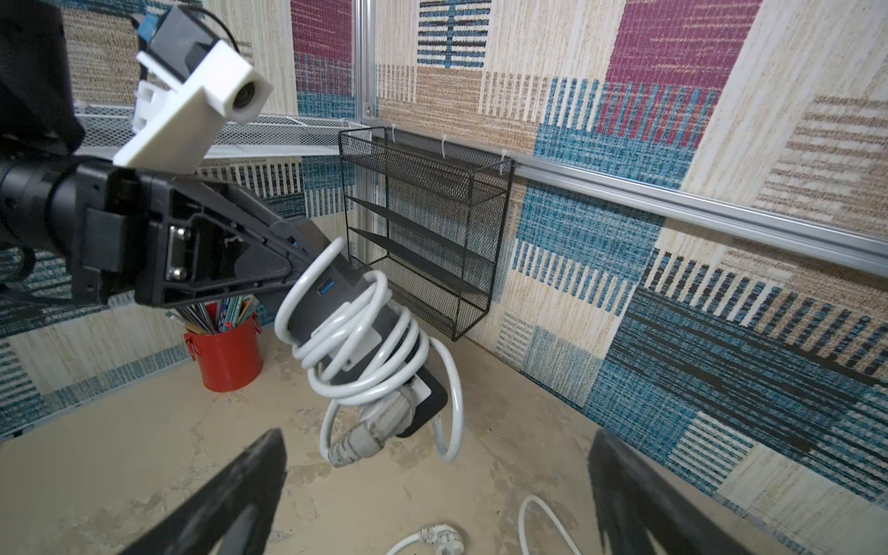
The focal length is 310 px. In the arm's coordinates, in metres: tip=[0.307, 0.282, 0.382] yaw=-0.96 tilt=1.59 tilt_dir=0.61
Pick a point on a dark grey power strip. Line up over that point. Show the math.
Dark grey power strip: pixel (433, 404)
Going straight down, the gripper lands: below the picture
Error right in the picture: about 0.003 m
Error up in the picture: about 0.090 m
Picture right, in the arm's axes = (cos(yaw), sin(yaw)) = (cos(-0.96), sin(-0.96)) = (0.574, -0.819)
Picture up, in the arm's axes = (-sin(yaw), cos(yaw)) = (0.819, 0.574)
Move = error right * picture right + error up * picture up = 0.003 * (0.574, -0.819) + 0.090 * (0.819, 0.574) = (0.075, 0.049) m
Target = tip + move = (0.307, 0.282) + (0.075, 0.049) = (0.382, 0.331) m
Distance to move = sqrt(0.075^2 + 0.049^2) = 0.090 m
Lined up before moving (within 0.02 m)? 0.090 >= 0.02, so no
